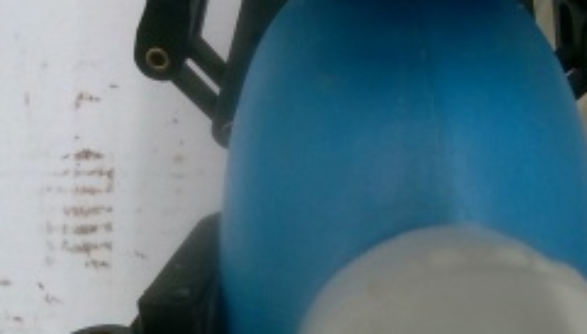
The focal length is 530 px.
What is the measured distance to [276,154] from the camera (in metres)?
0.075

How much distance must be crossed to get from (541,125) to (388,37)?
0.025 m

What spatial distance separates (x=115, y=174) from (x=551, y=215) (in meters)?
0.300

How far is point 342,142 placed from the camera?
2.79 inches

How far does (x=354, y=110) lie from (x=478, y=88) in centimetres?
1.8

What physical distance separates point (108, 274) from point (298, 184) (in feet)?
0.964

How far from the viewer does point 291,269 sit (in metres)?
0.071

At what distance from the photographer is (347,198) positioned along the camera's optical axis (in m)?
0.069

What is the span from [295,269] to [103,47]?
297mm

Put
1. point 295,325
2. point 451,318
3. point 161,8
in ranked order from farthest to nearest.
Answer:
1. point 161,8
2. point 295,325
3. point 451,318

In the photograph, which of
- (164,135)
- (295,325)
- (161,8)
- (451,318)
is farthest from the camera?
(164,135)

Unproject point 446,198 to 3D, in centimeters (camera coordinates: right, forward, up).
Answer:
(2.0, 6.6, -0.4)

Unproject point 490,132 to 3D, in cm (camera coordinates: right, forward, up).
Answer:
(2.7, 7.0, 0.5)

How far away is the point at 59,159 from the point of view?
13.22 inches

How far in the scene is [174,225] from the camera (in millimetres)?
333

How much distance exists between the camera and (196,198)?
332 millimetres

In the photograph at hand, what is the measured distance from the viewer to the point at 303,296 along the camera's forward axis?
0.229 feet

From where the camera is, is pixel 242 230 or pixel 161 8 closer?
pixel 242 230

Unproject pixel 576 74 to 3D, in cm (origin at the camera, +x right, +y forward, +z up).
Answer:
(6.5, 11.7, 2.1)

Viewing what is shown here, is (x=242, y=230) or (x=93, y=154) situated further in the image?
(x=93, y=154)

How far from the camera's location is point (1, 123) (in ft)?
1.107

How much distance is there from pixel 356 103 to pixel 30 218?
317 millimetres

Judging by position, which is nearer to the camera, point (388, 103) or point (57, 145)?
point (388, 103)
